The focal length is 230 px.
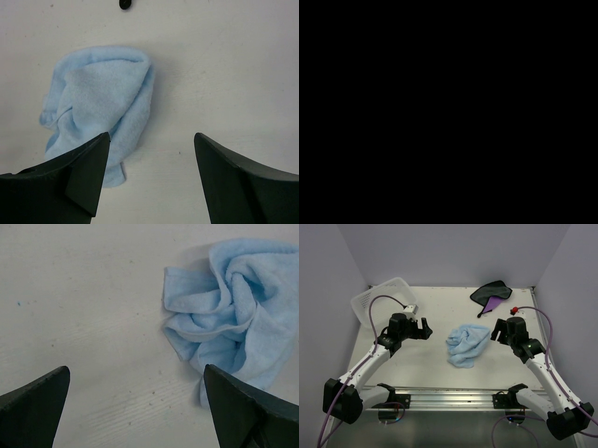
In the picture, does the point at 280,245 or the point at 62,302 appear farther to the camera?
the point at 280,245

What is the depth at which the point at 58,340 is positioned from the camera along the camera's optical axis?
283 mm

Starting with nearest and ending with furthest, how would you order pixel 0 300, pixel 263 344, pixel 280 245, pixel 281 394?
1. pixel 0 300
2. pixel 263 344
3. pixel 280 245
4. pixel 281 394

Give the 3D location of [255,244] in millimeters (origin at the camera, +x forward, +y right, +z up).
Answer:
(346, 162, 140)

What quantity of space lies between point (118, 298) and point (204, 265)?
0.525 feet

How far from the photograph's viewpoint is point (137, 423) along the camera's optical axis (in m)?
0.30

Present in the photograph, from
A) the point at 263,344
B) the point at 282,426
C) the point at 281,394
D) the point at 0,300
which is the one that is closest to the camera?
the point at 282,426

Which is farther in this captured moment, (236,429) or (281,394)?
(281,394)

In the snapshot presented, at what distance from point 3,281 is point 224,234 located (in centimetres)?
35.2

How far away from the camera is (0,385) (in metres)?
0.26

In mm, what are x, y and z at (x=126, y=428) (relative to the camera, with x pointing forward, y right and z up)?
(298, -29, -119)

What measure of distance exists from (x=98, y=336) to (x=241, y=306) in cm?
19.0

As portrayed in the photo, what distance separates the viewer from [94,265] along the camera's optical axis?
31.1 centimetres

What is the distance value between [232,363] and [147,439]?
15.9 cm

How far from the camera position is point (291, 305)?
31.0 centimetres

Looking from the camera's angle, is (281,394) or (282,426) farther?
(281,394)

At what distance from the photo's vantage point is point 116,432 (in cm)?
29.3

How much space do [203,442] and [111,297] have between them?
243 millimetres

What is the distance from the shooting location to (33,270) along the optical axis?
11.17 inches

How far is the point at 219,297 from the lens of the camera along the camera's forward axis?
30.8cm

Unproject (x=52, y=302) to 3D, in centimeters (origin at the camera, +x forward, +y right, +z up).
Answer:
(28.7, -12.1, 4.2)

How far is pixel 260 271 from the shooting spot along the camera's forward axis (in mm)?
299

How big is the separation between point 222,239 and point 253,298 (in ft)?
0.49
